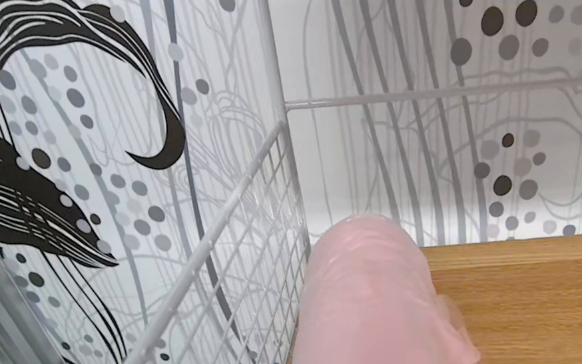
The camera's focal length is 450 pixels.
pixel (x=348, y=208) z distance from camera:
36.7cm.
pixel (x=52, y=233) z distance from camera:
43.7cm.
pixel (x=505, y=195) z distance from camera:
33.6cm.
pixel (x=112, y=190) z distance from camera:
40.6cm.
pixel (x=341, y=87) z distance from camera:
33.0cm.
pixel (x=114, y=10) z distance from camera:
34.4cm.
